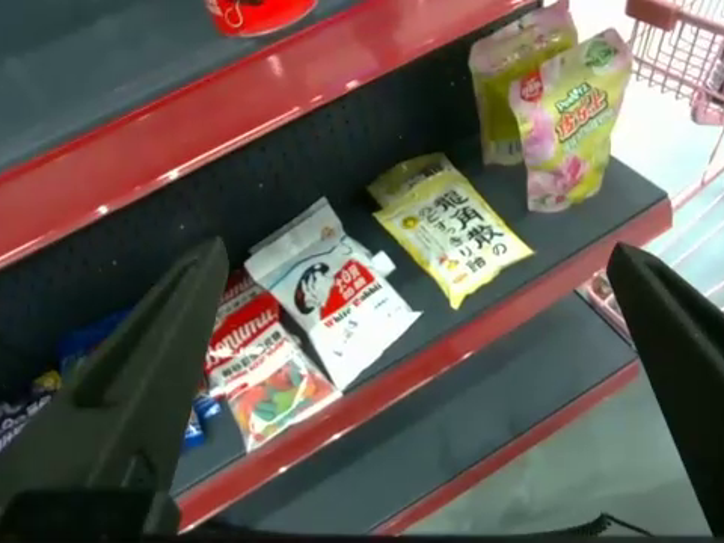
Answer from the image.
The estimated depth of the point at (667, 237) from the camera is 1.146 meters.
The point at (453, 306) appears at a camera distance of 0.636 meters.
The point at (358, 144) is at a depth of 0.737 meters.
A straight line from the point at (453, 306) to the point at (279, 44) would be 0.429 meters long.
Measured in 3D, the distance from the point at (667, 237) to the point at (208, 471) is 1.104 meters.
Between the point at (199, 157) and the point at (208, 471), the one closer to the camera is the point at (199, 157).
